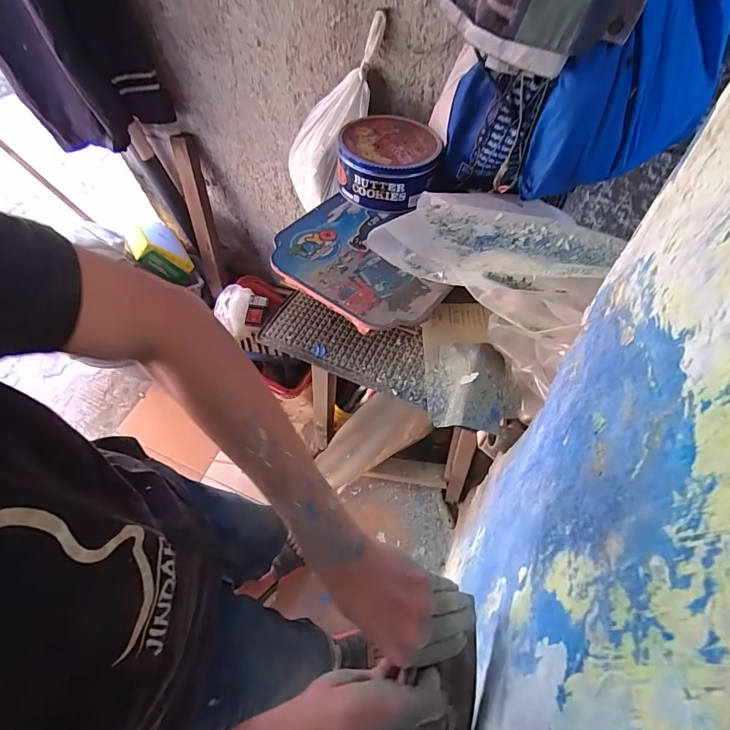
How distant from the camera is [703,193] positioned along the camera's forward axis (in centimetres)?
22.8

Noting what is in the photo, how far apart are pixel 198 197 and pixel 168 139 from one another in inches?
7.53

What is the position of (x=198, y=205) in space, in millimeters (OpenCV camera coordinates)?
(-563, -539, 1387)

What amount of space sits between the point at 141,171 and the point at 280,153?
563mm

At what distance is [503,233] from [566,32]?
0.841ft

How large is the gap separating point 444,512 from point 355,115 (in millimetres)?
1076

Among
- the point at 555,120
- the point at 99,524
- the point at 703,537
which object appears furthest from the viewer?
the point at 555,120

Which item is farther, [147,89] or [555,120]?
[147,89]

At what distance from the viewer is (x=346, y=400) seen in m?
1.220

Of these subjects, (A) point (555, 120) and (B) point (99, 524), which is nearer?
(B) point (99, 524)

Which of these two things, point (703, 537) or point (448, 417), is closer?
point (703, 537)

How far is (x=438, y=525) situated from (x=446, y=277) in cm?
95.1

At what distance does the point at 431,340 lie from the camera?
725 millimetres

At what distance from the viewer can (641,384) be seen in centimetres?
22.5

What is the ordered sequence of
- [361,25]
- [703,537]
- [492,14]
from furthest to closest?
[361,25]
[492,14]
[703,537]

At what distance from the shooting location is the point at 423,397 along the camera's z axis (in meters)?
0.670

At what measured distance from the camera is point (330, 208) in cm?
77.7

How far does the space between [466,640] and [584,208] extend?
2.852 feet

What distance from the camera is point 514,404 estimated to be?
65.9cm

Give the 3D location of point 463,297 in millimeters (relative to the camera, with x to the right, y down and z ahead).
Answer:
(183, -125, 764)

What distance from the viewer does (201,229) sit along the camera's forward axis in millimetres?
1437

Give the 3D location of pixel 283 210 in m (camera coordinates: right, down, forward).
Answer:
(-0.251, -0.480, 1.274)

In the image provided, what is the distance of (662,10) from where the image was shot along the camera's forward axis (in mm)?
556
